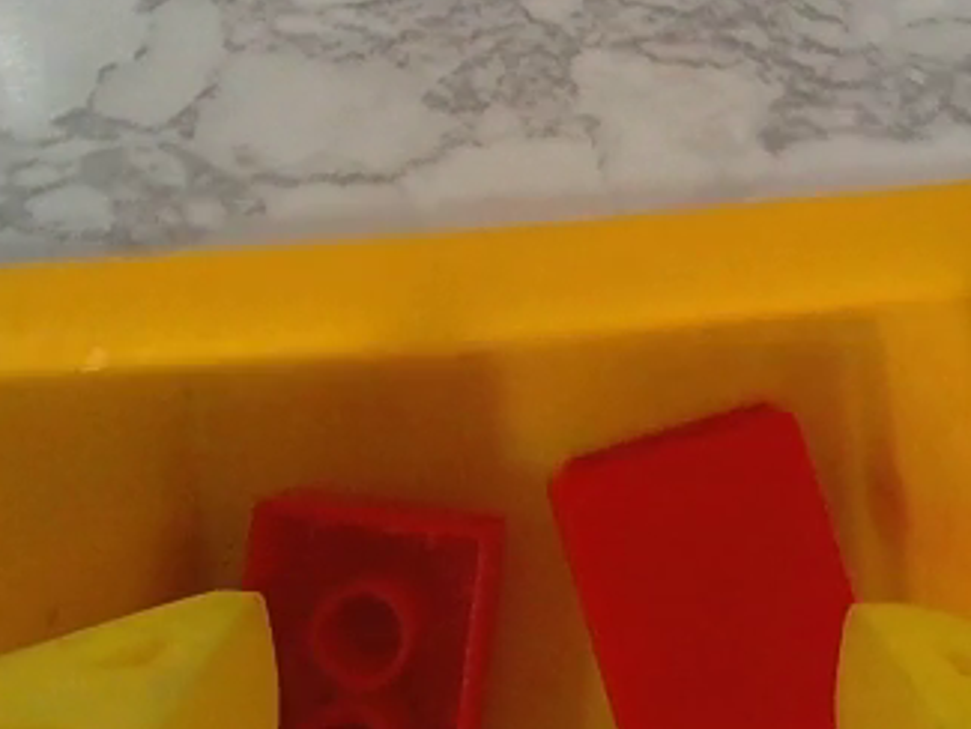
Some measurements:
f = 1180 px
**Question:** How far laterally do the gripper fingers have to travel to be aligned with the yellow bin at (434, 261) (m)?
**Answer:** 0.011 to the left

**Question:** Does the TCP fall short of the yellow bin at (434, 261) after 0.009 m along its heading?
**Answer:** Yes

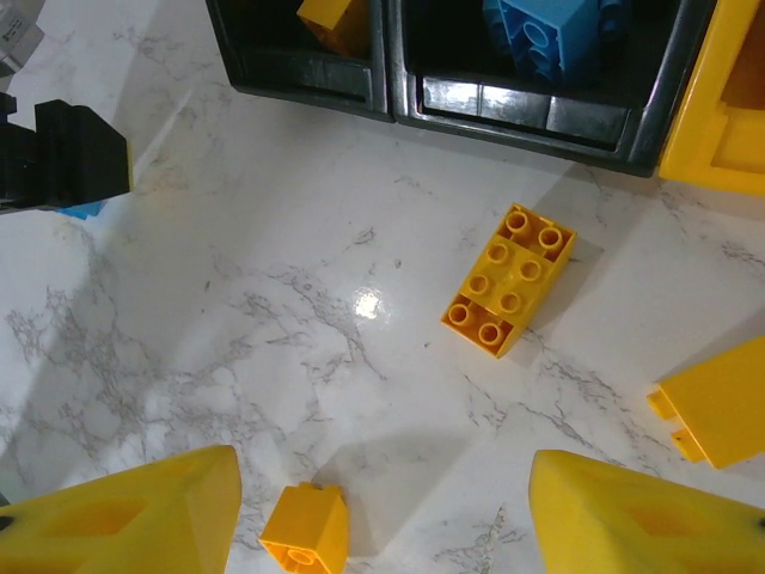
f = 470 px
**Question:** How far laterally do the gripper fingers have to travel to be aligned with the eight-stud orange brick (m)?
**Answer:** 0.053 to the right

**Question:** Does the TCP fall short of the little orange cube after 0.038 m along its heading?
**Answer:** Yes

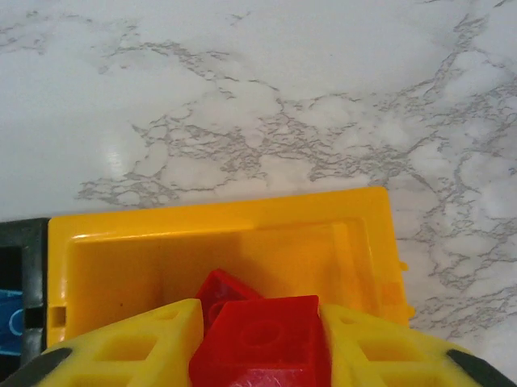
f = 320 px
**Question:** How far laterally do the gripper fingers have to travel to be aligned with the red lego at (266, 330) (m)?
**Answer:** 0.002 to the right

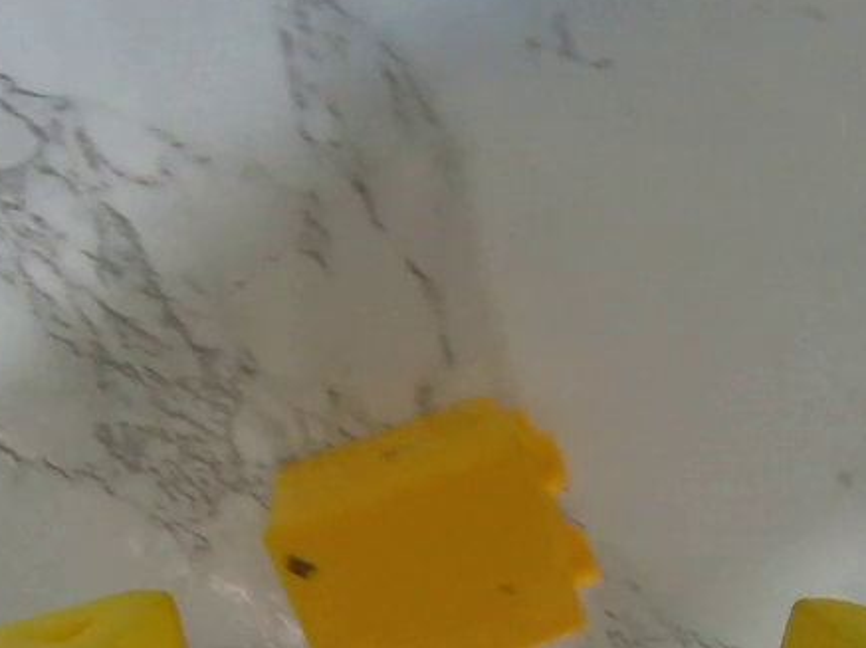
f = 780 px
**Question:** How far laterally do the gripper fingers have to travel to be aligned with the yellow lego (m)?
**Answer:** 0.008 to the left

